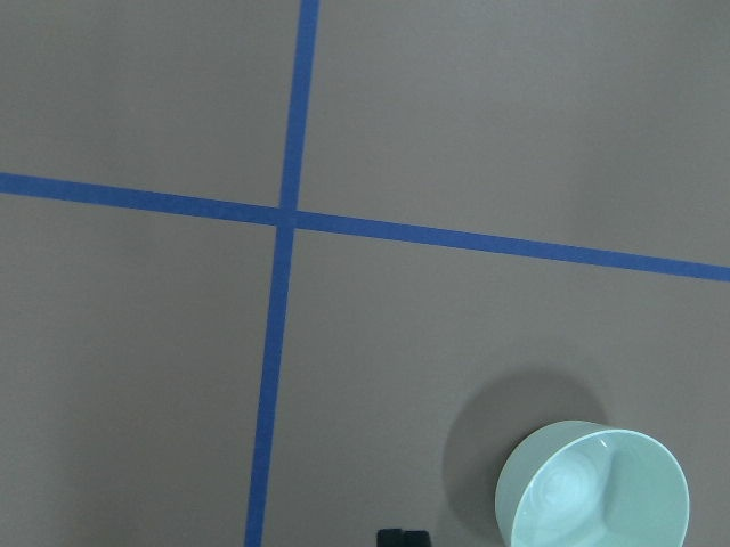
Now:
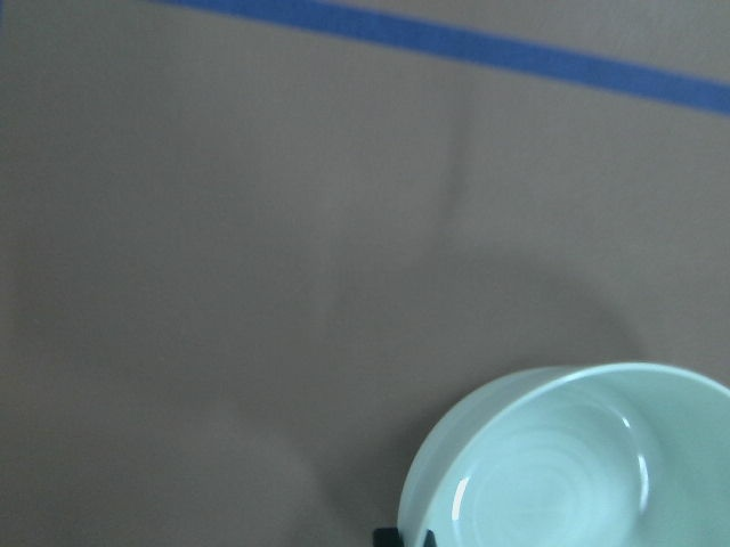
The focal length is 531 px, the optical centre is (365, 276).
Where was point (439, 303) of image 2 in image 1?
[516, 384]
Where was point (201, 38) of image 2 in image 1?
[399, 263]
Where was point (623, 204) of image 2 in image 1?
[597, 327]
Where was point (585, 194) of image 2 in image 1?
[581, 324]
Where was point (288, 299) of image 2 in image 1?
[444, 391]
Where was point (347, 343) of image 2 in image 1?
[473, 409]
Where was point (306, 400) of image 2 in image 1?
[454, 440]
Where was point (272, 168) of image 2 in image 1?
[436, 326]
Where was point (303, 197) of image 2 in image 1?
[451, 339]
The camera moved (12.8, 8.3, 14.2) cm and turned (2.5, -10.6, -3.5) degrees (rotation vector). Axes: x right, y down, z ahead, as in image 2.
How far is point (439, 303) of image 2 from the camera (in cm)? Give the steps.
Same point in image 1: (516, 384)
Lens distortion: small
Without the rotation = (516, 384) rotated by (-2.5, 10.6, 3.5) degrees = (623, 430)
Disparity in x = 623 - 439 = 184 px
Pixels from centre = 623 - 365 = 258 px
Depth = (focal length * move right - pixels from centre * move ahead) / disparity = (531 * 12.8 - 258 * 14.2) / 184 = (6796.8 - 3663.6) / 184 = 3133.2 / 184 = 17.0 cm
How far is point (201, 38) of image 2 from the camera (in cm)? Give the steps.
Same point in image 1: (399, 263)
Lens distortion: small
Without the rotation = (399, 263) rotated by (-2.5, 10.6, 3.5) degrees = (500, 291)
Disparity in x = 500 - 201 = 299 px
Pixels from centre = 500 - 365 = 135 px
Depth = (focal length * move right - pixels from centre * move ahead) / disparity = (531 * 12.8 - 135 * 14.2) / 299 = (6796.8 - 1917) / 299 = 4879.8 / 299 = 16.3 cm
